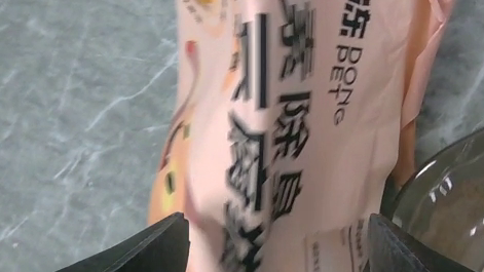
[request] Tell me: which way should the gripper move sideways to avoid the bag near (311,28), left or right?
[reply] left
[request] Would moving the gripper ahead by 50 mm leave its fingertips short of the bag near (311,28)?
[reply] No.
